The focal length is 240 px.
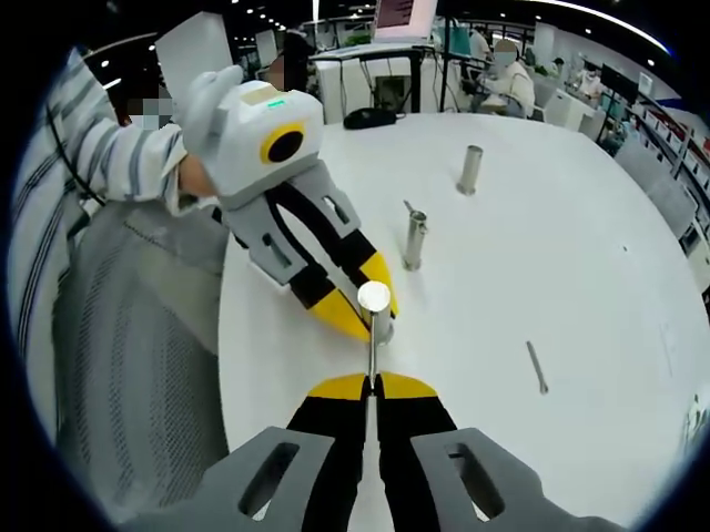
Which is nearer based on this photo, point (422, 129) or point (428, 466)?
point (428, 466)

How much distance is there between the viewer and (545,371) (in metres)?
0.149

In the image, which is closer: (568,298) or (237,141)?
(237,141)

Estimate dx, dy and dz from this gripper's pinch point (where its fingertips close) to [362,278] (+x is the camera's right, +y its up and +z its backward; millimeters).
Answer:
(-7, 56, -37)

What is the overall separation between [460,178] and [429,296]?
6.74 inches

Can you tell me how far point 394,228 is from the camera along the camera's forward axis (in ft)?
0.822

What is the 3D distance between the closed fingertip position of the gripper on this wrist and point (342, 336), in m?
0.068

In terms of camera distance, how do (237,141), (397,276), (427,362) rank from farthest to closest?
(397,276) > (427,362) > (237,141)

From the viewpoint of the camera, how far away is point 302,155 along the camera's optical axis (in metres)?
0.129

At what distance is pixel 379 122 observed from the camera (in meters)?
0.407

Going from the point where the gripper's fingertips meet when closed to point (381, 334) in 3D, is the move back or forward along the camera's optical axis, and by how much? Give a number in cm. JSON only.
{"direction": "forward", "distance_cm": 3.3}

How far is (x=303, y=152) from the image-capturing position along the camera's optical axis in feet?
0.413

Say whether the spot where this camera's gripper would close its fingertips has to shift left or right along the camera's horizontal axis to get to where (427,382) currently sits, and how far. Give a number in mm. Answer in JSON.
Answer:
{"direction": "right", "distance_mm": 42}

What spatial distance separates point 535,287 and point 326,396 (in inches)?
8.78

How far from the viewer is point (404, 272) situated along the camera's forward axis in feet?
0.719

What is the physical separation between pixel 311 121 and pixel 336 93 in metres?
2.016

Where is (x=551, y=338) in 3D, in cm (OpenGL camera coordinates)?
(17.5, -6.4, -16.5)

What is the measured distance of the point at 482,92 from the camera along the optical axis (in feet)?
4.523

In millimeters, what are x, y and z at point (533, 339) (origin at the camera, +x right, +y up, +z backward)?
(151, -63, -168)

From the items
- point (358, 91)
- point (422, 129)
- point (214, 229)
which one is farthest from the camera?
point (358, 91)

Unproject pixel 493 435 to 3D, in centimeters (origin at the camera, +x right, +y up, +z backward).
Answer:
(9.8, -12.8, -13.0)

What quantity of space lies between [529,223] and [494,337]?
170mm

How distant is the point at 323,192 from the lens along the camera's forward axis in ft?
0.526

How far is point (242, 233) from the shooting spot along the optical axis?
0.430ft

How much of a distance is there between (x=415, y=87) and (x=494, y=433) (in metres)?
0.904

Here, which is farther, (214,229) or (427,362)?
(214,229)

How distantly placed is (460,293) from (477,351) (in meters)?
0.056
